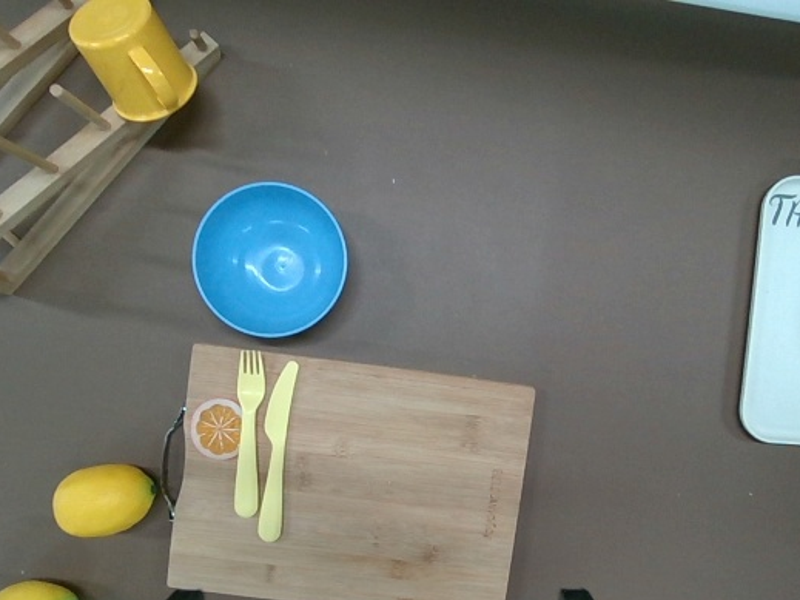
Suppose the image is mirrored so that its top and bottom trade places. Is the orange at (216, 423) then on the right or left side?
left

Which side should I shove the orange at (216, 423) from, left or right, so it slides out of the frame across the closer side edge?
right

